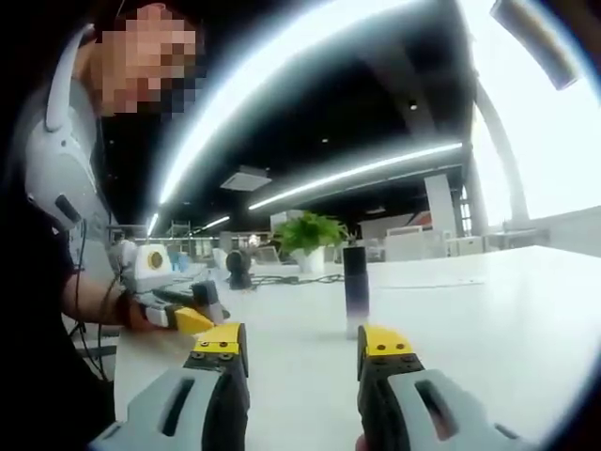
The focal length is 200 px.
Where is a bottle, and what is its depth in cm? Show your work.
Pixel: (357, 287)
Endpoints: (344, 292), (368, 290)
Size in pixels = √((368 - 344)² + (292 - 290)²) = 24 px
True size ≈ 2.9 cm
Depth = focal length × true size / size in pixels = 200 × 2.9 / 24 = 24.2 cm
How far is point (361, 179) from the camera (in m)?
4.506
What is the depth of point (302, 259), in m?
1.005
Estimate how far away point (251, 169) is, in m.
3.667
